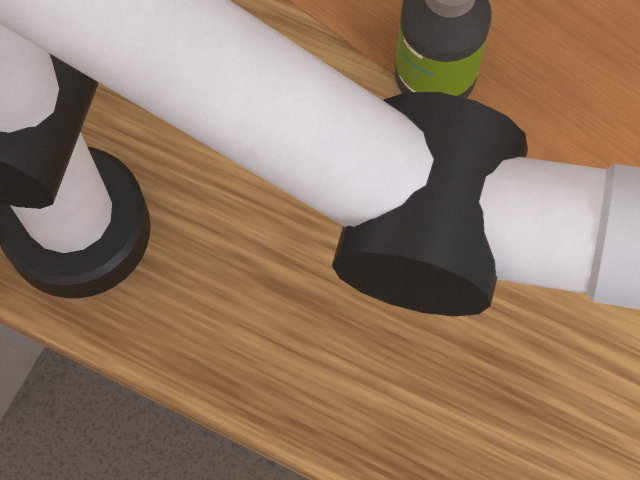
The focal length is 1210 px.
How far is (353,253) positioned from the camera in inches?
19.32

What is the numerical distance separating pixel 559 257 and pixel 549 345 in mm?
252

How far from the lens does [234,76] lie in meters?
0.450

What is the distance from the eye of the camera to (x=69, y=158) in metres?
0.598

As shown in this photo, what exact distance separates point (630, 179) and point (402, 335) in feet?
0.886

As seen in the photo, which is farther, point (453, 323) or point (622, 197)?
point (453, 323)

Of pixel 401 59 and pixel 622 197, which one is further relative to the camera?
pixel 401 59

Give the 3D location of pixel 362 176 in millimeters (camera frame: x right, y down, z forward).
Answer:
(17, -25, 478)

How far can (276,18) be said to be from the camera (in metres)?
0.808

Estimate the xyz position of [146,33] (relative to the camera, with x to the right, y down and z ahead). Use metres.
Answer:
(-0.062, -0.074, 0.435)

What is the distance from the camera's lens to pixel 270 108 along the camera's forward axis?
0.458 metres

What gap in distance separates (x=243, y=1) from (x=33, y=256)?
22.9cm

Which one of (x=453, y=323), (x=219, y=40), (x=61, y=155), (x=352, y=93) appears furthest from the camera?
(x=453, y=323)

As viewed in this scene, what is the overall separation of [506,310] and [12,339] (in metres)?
0.968

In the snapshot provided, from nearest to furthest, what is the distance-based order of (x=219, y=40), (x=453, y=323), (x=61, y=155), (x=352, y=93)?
(x=219, y=40) → (x=352, y=93) → (x=61, y=155) → (x=453, y=323)

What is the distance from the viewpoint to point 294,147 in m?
0.467

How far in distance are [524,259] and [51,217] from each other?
286 mm

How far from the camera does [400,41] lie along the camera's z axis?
74.0 cm

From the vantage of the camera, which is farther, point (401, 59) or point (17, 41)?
point (401, 59)

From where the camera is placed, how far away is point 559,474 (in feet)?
2.312

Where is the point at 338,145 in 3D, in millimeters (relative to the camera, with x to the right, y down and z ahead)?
(7, -37, 471)

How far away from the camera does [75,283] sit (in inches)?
28.06

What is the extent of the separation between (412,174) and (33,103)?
0.597ft
